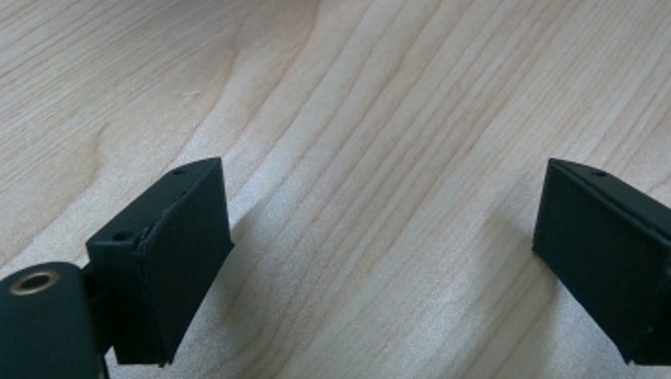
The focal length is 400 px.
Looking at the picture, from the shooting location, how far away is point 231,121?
0.121 metres

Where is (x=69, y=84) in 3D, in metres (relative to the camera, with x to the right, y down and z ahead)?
(-0.083, -0.033, 0.128)

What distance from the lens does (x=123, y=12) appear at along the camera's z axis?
0.141 meters

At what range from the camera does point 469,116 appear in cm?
11.9

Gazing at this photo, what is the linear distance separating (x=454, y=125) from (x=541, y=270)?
0.152ft

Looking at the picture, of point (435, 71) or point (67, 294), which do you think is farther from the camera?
point (435, 71)

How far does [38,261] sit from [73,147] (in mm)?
33

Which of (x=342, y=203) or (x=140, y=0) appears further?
(x=140, y=0)

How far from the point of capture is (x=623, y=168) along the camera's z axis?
0.361 ft

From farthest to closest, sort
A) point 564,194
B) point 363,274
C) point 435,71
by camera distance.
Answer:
point 435,71 > point 363,274 > point 564,194

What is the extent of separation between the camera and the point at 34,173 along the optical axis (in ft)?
0.379

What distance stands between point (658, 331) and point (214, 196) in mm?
83

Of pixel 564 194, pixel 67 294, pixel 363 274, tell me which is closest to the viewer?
pixel 67 294

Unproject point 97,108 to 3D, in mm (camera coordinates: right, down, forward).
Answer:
(-72, -25, 124)

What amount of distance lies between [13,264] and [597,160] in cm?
15.8

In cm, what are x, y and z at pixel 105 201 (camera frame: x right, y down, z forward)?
(-6.2, 0.3, 11.1)

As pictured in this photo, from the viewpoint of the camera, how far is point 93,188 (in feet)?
0.370

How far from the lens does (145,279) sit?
6.3 cm

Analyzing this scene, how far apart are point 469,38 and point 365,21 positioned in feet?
0.117

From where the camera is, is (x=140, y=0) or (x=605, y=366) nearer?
(x=605, y=366)

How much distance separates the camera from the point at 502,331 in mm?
94

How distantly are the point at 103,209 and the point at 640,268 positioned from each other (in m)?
0.121

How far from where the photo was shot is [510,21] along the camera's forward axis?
134 mm
